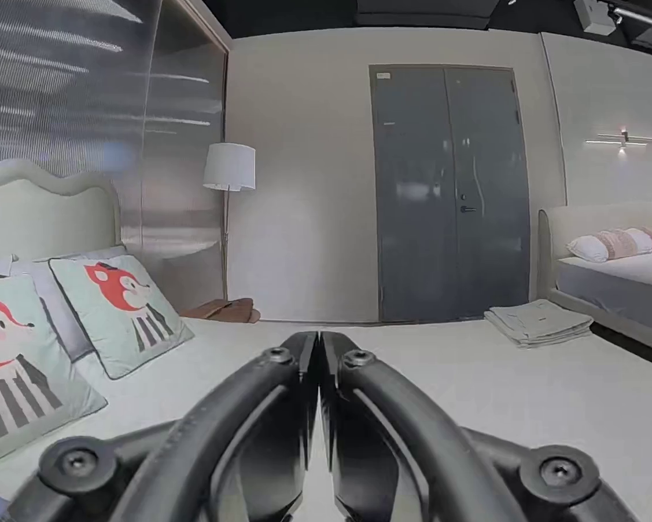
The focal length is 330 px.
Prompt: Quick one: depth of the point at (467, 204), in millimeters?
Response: Close to 2689 millimeters.

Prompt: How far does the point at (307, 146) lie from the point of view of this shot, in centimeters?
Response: It's 274.6 centimeters away.

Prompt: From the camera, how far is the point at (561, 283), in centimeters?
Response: The camera is 234.0 centimeters from the point at (561, 283).

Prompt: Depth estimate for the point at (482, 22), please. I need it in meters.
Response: Approximately 2.321 meters.

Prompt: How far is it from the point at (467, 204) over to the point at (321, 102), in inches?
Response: The distance is about 62.8 inches.

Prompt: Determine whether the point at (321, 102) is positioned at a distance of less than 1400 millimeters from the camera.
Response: No

